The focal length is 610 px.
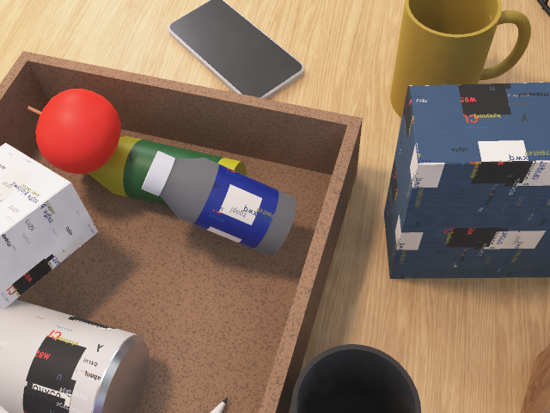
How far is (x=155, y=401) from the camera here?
0.44 meters

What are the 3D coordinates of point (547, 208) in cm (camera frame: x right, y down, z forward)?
(17.3, 0.1, 38.7)

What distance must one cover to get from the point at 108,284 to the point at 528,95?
0.34 metres

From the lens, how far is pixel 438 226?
409 millimetres

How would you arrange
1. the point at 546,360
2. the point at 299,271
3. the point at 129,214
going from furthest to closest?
1. the point at 129,214
2. the point at 299,271
3. the point at 546,360

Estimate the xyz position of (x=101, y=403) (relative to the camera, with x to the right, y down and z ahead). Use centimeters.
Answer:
(-10.6, 12.1, 37.3)

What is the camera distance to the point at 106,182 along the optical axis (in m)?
0.50

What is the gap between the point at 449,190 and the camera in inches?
14.59

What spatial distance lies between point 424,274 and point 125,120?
0.30 metres

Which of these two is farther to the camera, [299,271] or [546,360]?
[299,271]

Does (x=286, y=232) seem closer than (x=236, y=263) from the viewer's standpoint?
Yes

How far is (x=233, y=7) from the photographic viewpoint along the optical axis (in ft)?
2.15

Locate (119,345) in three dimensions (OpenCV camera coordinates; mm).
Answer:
(-100, 89, 390)

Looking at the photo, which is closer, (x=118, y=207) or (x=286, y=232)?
(x=286, y=232)

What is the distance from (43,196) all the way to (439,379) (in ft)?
0.99

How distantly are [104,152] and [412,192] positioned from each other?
0.760 ft

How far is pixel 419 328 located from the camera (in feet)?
1.50

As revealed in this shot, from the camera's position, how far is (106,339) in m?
0.39

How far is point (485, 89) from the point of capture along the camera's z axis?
37.4 cm

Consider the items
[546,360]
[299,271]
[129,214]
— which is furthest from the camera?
[129,214]

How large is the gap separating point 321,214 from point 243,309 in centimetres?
10.3

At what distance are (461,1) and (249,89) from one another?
20.3cm

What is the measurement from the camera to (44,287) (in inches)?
19.30
